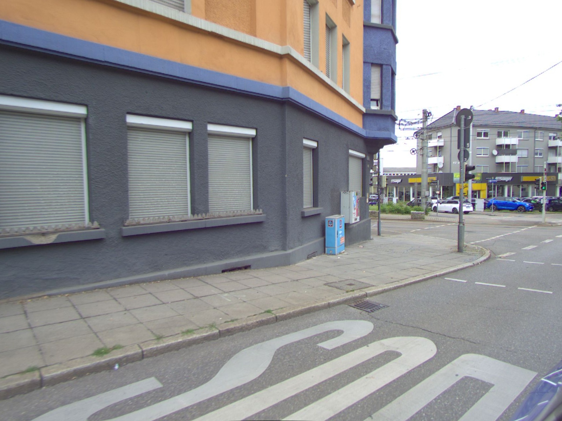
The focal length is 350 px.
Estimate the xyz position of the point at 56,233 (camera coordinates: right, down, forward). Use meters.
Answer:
(-3.21, 0.32, 4.91)

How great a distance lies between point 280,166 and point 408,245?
23.7 ft

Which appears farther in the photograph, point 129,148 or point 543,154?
point 543,154

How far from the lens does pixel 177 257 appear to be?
20.5ft

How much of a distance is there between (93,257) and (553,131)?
77449mm

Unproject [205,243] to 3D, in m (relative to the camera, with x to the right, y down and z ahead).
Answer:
(-1.43, 0.60, 6.60)

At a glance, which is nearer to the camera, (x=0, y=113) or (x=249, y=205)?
(x=0, y=113)

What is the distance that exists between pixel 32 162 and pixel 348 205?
8692 mm

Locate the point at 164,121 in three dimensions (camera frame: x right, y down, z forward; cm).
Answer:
(-204, -149, 603)

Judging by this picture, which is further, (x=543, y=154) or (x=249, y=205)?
(x=543, y=154)

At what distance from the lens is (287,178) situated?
7.88 metres

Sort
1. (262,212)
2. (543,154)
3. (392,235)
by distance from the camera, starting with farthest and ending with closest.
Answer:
(543,154), (392,235), (262,212)

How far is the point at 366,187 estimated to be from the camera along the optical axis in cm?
1455

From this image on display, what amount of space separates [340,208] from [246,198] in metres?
4.77

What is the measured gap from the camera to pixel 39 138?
16.2 ft

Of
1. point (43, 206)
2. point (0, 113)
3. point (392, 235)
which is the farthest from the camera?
point (392, 235)

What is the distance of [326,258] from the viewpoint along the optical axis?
9.04 metres

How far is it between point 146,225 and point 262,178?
267 centimetres

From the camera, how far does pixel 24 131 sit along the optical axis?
478 centimetres

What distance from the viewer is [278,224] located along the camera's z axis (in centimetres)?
784

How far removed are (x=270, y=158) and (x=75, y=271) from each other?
13.8 ft

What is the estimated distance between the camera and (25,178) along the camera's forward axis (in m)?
4.86

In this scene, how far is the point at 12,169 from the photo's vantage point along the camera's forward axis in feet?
15.6
